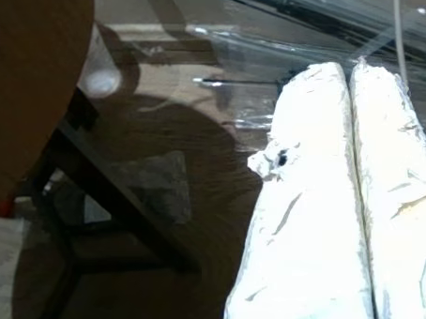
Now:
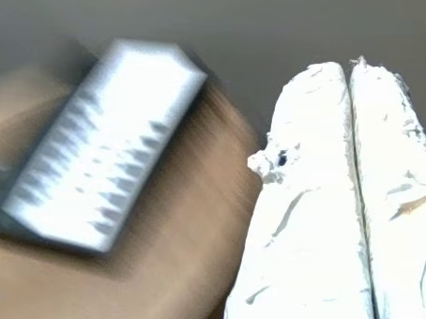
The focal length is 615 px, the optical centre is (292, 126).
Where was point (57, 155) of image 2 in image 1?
out of view
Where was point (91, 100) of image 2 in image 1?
out of view
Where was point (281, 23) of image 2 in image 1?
out of view
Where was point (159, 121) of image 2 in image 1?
out of view
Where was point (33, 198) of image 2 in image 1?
out of view
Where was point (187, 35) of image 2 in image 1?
out of view
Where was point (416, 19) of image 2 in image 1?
out of view
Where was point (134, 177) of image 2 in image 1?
out of view
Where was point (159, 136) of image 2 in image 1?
out of view
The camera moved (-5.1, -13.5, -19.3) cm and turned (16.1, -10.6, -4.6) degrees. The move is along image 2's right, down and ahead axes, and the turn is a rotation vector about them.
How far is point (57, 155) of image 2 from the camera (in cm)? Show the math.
In image 1: out of view, so can't triangulate
Depth by eye ≈ 56.4 cm
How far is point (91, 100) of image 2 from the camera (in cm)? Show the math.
In image 1: out of view, so can't triangulate
Depth by eye ≈ 59.1 cm
